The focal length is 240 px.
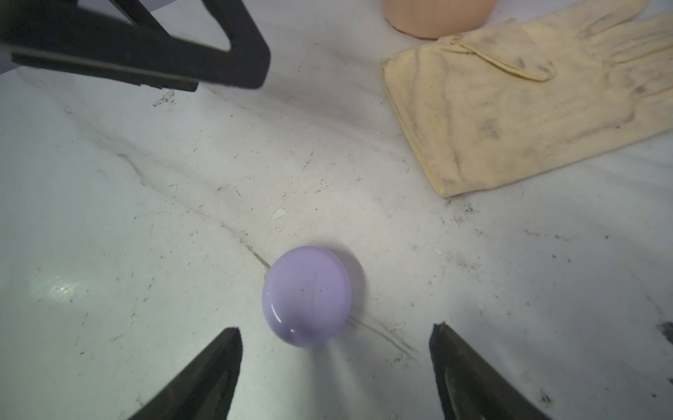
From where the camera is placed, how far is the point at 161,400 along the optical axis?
0.060 m

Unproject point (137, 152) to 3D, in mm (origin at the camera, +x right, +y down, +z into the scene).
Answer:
(-171, -42, 207)

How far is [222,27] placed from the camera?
0.256 ft

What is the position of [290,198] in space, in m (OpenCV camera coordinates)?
(-0.031, -0.003, 0.172)

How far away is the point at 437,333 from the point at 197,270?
145 mm

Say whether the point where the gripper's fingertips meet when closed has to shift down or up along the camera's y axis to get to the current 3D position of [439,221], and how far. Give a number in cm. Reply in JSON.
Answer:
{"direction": "up", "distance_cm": 3.9}

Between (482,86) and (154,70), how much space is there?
0.217 m

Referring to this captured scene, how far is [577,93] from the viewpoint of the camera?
6.89 inches

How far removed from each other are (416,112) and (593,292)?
0.480 ft

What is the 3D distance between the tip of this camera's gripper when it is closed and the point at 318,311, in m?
0.028

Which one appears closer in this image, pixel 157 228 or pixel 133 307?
pixel 133 307

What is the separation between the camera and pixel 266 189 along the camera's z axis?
177 mm

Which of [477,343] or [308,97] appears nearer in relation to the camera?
[477,343]

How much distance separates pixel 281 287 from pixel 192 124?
0.172 metres

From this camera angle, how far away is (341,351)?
0.422 ft

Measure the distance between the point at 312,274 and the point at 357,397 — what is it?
6.1 cm

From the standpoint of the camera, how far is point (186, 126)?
0.702 feet

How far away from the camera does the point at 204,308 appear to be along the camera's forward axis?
0.145 meters

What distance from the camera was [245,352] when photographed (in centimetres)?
13.3

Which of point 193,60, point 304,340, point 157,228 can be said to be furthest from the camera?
point 157,228

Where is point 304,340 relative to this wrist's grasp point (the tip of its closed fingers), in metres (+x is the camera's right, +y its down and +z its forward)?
(-0.013, 0.014, 0.024)

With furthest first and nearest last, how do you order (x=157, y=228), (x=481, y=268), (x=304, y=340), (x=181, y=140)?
1. (x=181, y=140)
2. (x=157, y=228)
3. (x=481, y=268)
4. (x=304, y=340)

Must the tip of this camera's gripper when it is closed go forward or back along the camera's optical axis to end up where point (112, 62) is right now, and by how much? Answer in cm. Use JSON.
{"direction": "back", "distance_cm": 3.8}

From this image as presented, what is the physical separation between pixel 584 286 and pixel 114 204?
318mm

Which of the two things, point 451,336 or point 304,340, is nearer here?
point 451,336

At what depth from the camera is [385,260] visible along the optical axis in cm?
14.6

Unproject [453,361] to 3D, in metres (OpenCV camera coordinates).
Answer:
(0.040, 0.048, 0.077)
